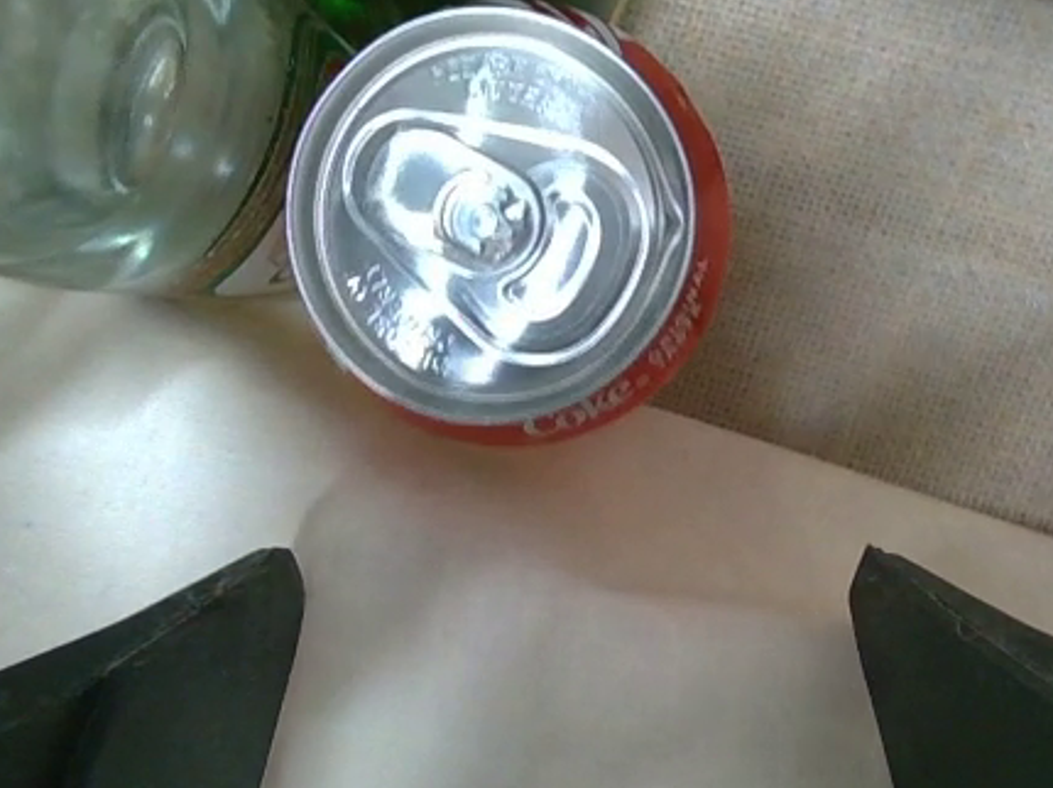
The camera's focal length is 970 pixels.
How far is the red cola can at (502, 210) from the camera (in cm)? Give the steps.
True size: about 5.8 cm
Endpoints: (408, 22), (609, 423)
Size in pixels = sqrt((609 - 408)^2 + (423 - 22)^2) = 449 px
Depth = focal length * true size / size in pixels = 970 * 5.8 / 449 = 12.5 cm
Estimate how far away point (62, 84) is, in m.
0.124
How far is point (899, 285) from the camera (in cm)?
22.7
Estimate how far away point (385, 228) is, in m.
0.124
